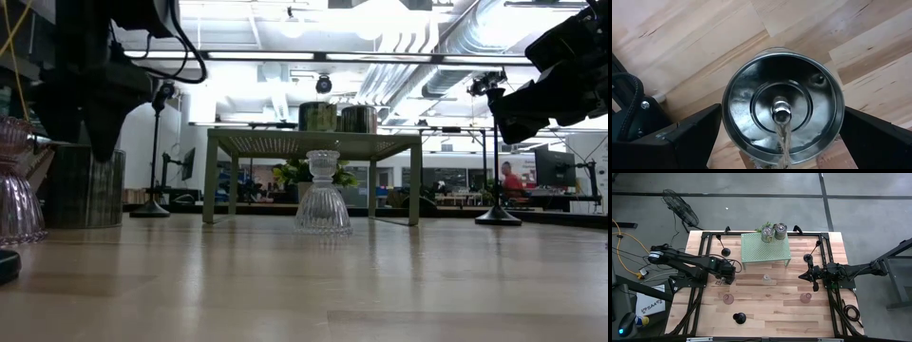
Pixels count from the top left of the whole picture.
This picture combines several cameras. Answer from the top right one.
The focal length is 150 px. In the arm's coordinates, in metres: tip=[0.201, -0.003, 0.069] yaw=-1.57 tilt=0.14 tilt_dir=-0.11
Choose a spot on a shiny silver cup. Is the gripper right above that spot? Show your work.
Shiny silver cup: at (783, 110)
Where the gripper would land: (777, 112)
Offset right in the picture: about 0.000 m
Offset up in the picture: about 0.012 m
Picture right, in the arm's axes = (cos(yaw), sin(yaw)) = (cos(-1.57), sin(-1.57)) = (0.001, -1.000)
Picture up, in the arm's axes = (-sin(yaw), cos(yaw)) = (1.000, 0.001)
Move = offset right * picture right + offset up * picture up = 0.000 * (0.001, -1.000) + 0.012 * (1.000, 0.001) = (0.012, 0.000) m
New position = tip + move = (0.201, -0.003) + (0.012, 0.000) = (0.213, -0.003) m
Distance to move = sqrt(0.012^2 + 0.000^2) = 0.012 m
Lined up (within 0.02 m)? 0.012 < 0.02, so yes
